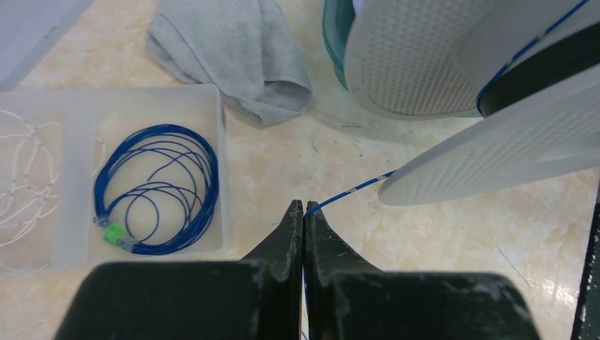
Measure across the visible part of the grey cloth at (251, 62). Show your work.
Real size ≈ 17.4 cm
Edges: (159, 62), (303, 62)
Apparent size = 303 - 159 = 144 px
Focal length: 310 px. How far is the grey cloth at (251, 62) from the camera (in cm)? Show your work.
Depth = focal length · real size / apparent size = 310 · 17.4 / 144 = 37.5 cm
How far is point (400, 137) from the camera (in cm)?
39.0
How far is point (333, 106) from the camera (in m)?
0.39
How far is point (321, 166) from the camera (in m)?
0.37
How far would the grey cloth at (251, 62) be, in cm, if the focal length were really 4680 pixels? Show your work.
Depth = focal length · real size / apparent size = 4680 · 17.4 / 144 = 565.5 cm
